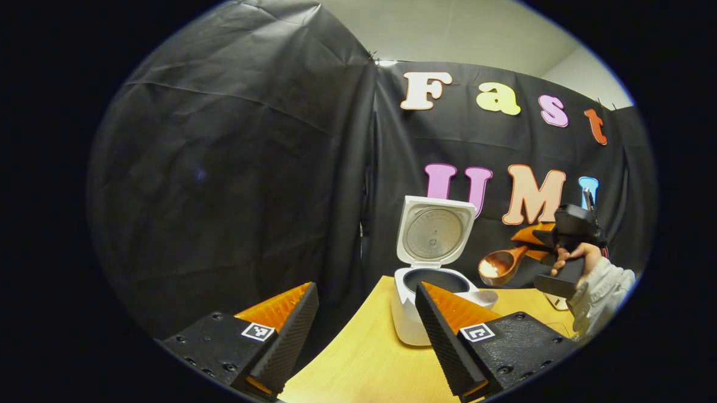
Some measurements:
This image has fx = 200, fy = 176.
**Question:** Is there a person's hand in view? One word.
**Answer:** Yes

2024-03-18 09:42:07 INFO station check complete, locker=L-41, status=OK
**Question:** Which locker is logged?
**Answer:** L-41

**Question:** From this vantage point, how far off is the wooden spoon near (501,265)?
**Answer:** The wooden spoon near (501,265) sits about 32.5 cm away.

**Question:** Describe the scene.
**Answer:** A wide-angle view shows two black and orange gripper jaws above a light wooden table, with an open white appliance between them and the back wall. On the right, a hand holds a second gripper device that is grasping a wooden spoon with something white in it. Black sheeting covers the walls, and colorful letters are fixed to it.

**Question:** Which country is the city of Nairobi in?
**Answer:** Nairobi is in Kenya.

**Question:** Is pixel (436,275) out past 30 cm from the camera? Yes or no?
**Answer:** yes

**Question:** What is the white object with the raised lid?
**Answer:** Looks like a rice cooker

**Question:** Of pixel (222,190) and pixel (282,137), which sits deeper in the scene?
**Answer:** Pixel (282,137) is further.

**Question:** which one closer to camera, pixel (248,324) or pixel (266,177)?
**Answer:** Pixel (248,324), by the look of it.

